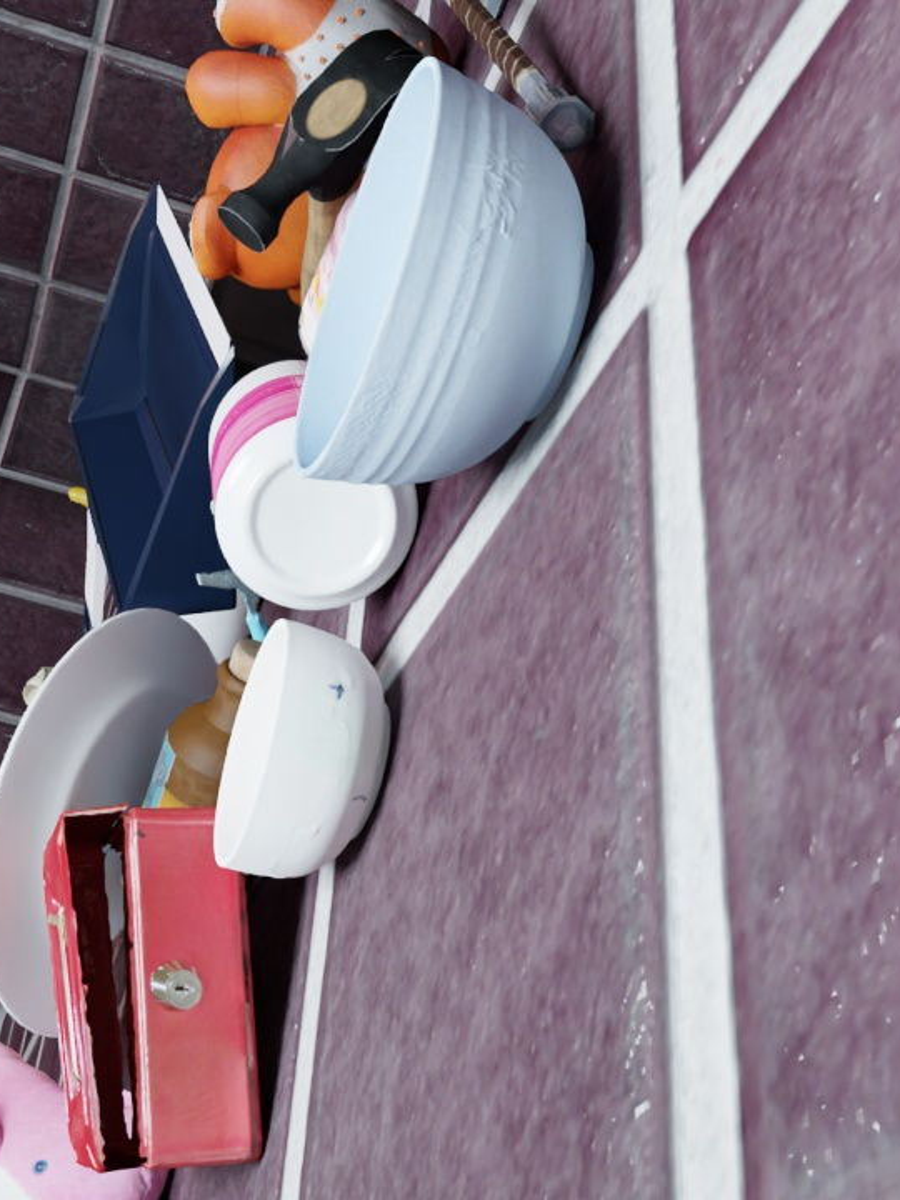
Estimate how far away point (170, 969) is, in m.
0.657
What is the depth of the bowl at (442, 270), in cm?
53.8
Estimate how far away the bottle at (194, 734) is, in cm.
80.1
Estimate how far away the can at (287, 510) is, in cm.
72.9
